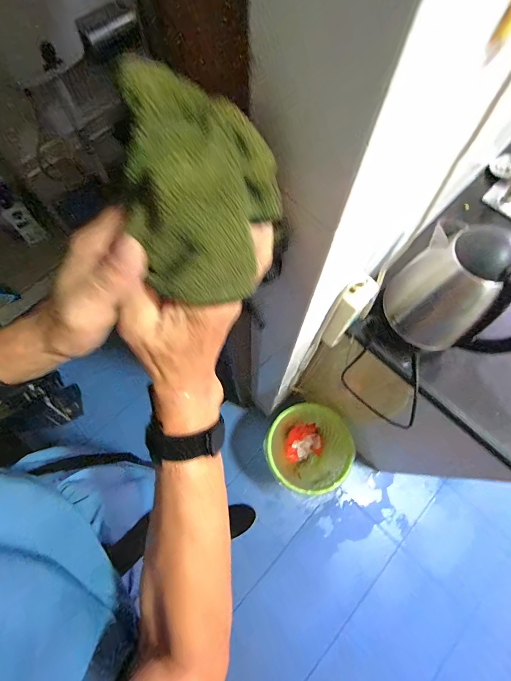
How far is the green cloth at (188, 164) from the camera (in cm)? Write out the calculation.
Edges: (163, 64), (182, 304)
Actual size ~ 14.1 cm
Size in pixels = sqrt((182 - 163)**2 + (304 - 64)**2) = 241 px
Focal length ~ 320 px
Distance from the camera = focal length * actual size / size in pixels = 320 * 14.1 / 241 = 18.7 cm
